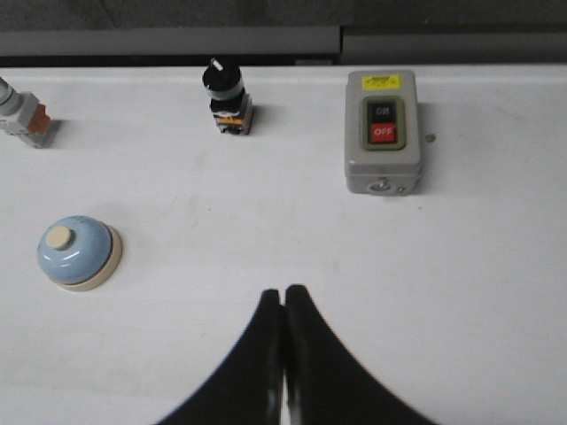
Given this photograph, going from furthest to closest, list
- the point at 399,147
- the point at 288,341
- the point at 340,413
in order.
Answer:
the point at 399,147 > the point at 288,341 > the point at 340,413

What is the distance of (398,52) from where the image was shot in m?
0.438

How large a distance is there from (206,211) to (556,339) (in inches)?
11.25

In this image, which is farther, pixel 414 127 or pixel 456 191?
pixel 456 191

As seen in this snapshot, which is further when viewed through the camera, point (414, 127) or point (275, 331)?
point (414, 127)

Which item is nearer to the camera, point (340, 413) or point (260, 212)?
point (340, 413)

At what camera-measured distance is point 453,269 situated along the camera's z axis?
339mm

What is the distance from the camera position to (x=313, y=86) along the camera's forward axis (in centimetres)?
44.4

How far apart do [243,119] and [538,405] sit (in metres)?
0.316

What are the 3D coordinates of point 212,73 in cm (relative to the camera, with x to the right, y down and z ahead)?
(-5.9, -11.1, 37.7)

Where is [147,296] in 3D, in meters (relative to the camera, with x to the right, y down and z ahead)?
(-0.109, 0.077, 0.359)

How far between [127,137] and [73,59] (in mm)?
140

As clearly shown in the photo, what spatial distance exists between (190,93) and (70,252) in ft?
0.667

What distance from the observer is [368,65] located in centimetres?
45.8

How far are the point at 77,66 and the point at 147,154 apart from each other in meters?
0.170

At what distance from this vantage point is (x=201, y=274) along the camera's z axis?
14.26 inches

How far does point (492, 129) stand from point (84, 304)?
1.255 ft

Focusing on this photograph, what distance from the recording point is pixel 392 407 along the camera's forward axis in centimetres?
6.3

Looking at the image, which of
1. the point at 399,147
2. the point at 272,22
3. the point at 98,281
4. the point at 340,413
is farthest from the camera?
the point at 272,22

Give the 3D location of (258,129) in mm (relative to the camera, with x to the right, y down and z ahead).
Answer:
(-22, -71, 426)

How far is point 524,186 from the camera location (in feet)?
1.196

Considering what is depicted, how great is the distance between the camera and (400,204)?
1.214 feet

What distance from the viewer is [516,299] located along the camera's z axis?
323mm
